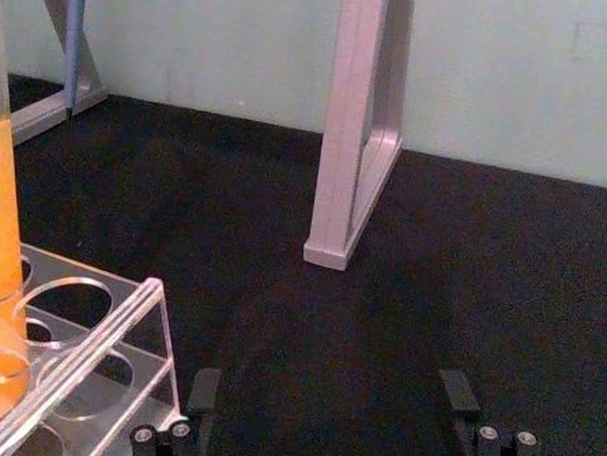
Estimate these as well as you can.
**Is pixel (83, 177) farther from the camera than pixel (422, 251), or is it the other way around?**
Pixel (83, 177)

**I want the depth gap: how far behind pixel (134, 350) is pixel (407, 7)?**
13.2 centimetres

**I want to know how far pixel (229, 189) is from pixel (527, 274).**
20.1 centimetres

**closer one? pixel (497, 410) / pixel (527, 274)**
Pixel (497, 410)

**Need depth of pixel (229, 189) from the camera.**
37.6 centimetres

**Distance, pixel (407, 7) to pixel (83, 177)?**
24.9 centimetres

